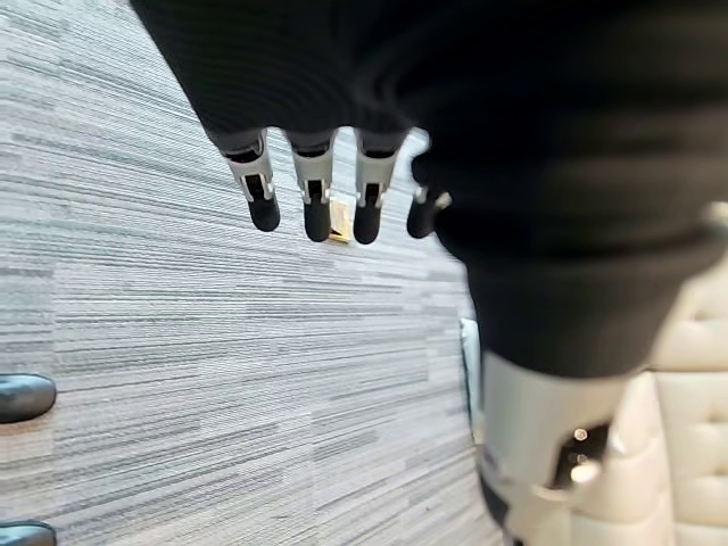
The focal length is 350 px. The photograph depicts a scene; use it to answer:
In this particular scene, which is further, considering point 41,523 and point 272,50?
point 41,523

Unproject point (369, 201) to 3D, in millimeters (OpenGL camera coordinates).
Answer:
(-1, 42, -160)

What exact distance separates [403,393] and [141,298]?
2.258 feet

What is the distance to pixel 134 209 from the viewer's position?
1.967ft

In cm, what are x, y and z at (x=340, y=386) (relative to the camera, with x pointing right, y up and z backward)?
(-7.5, -22.6, -86.4)

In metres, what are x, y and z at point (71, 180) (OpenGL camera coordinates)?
(-0.462, 0.174, -0.545)

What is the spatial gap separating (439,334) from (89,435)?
0.900 m

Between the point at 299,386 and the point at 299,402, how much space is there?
3.5 cm

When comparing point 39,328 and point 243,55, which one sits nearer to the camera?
point 243,55

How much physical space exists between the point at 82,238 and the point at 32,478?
0.348m

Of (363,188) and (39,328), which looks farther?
(39,328)

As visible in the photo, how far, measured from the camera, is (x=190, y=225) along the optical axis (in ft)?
2.163

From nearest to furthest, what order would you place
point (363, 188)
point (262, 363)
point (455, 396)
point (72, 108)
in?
point (363, 188) < point (72, 108) < point (262, 363) < point (455, 396)

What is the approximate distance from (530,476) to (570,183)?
2.02 inches

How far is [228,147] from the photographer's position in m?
0.116

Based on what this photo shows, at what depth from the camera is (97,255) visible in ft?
1.836

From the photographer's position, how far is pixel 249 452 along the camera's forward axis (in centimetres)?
70.1

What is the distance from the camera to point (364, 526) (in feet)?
2.870

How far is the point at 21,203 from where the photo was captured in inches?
19.82

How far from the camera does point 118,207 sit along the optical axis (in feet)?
1.917

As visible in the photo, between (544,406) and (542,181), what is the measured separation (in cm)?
3.5

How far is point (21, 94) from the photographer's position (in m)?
0.510

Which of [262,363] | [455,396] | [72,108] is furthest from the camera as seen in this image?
[455,396]
